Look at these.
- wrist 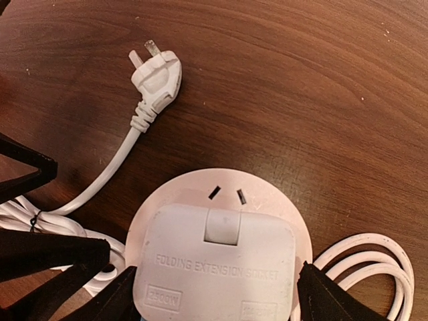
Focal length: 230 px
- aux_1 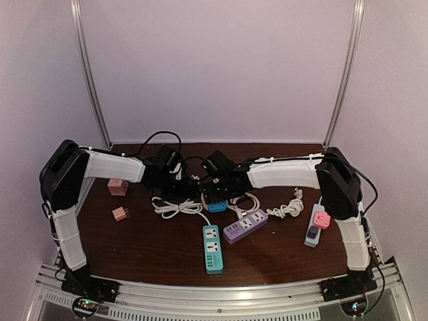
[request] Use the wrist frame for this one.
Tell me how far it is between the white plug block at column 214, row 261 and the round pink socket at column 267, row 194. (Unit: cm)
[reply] The real-world distance between the white plug block at column 214, row 261 and the round pink socket at column 267, row 194 is approximately 4.4 cm.
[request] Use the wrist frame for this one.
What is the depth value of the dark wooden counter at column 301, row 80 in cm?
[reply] The dark wooden counter at column 301, row 80 lies at roughly 15.4 cm from the camera.
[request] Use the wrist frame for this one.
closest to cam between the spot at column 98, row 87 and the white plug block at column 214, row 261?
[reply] Between the spot at column 98, row 87 and the white plug block at column 214, row 261, the one more in the foreground is the white plug block at column 214, row 261.
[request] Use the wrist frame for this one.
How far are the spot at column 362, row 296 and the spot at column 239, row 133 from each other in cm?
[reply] Measured point to point, the spot at column 362, row 296 and the spot at column 239, row 133 are 15.1 cm apart.
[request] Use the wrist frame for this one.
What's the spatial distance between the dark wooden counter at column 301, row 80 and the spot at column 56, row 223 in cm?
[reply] The distance separating the dark wooden counter at column 301, row 80 and the spot at column 56, row 223 is roughly 20.7 cm.
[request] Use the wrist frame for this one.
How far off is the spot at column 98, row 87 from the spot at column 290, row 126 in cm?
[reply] From the spot at column 290, row 126 to the spot at column 98, row 87 it is 15.4 cm.
